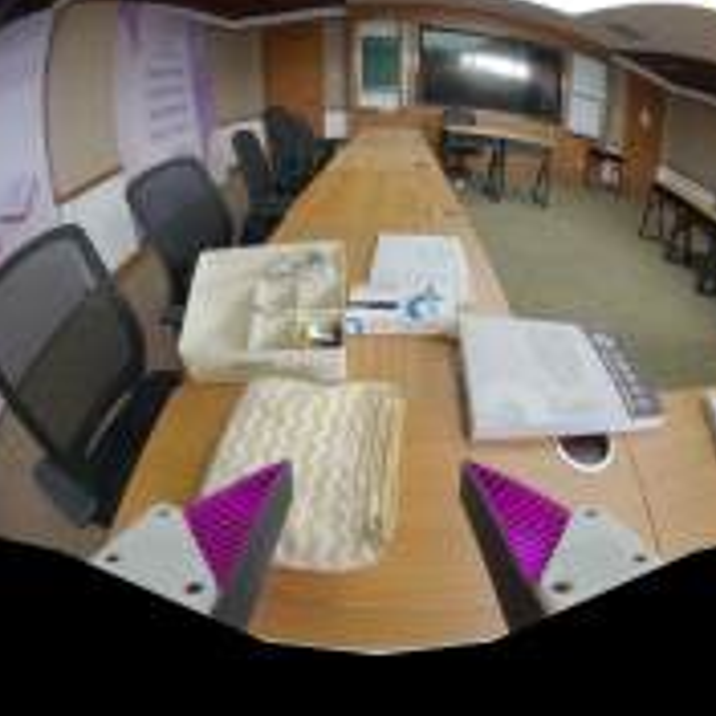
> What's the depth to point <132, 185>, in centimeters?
86.9
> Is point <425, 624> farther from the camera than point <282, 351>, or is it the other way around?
point <282, 351>
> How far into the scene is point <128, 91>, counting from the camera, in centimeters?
179.9
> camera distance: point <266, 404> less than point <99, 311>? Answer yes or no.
Yes.
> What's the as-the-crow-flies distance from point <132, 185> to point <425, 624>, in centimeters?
127.1
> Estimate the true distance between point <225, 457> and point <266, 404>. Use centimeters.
6.6
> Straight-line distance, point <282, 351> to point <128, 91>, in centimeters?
319.8
